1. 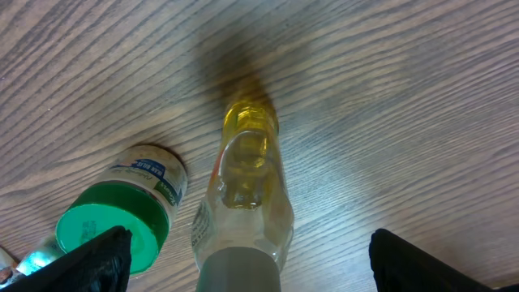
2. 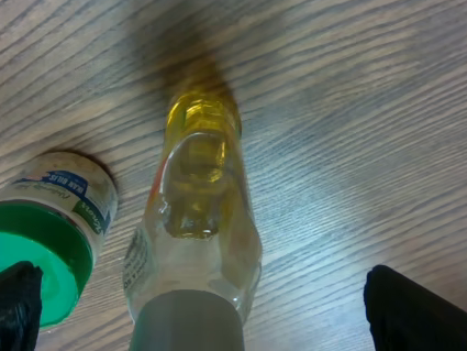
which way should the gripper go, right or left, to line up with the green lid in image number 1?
Left
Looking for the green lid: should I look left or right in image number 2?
Left
